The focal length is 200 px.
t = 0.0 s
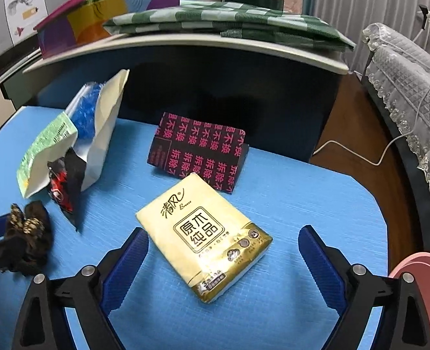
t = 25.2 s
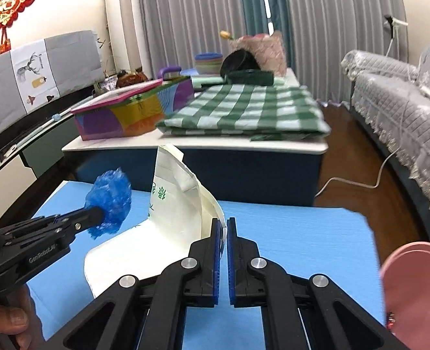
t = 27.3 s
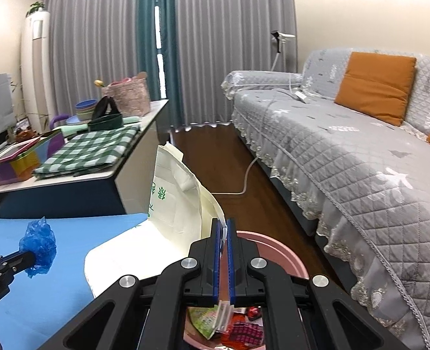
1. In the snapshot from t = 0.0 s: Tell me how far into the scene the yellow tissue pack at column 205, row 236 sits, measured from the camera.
about 10.9 cm
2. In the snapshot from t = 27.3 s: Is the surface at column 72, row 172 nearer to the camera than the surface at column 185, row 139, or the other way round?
the surface at column 72, row 172
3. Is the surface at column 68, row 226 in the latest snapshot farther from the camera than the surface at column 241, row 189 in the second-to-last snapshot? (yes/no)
yes
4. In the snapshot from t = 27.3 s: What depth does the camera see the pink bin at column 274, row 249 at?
about 35.8 cm
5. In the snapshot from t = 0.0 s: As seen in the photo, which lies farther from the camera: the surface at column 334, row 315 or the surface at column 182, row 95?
the surface at column 182, row 95
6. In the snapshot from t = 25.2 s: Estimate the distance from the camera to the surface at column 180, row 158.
about 14.9 cm
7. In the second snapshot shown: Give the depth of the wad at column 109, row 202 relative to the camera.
about 17.6 cm
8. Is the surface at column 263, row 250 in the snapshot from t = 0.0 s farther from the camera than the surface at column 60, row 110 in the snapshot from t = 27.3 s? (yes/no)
no
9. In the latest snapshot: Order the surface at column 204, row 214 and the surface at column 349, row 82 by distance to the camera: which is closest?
the surface at column 204, row 214
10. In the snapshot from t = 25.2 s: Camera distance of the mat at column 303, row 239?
about 23.7 cm
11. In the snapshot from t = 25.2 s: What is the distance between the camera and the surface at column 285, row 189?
about 27.6 cm
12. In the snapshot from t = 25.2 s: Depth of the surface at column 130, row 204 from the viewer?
about 19.5 cm
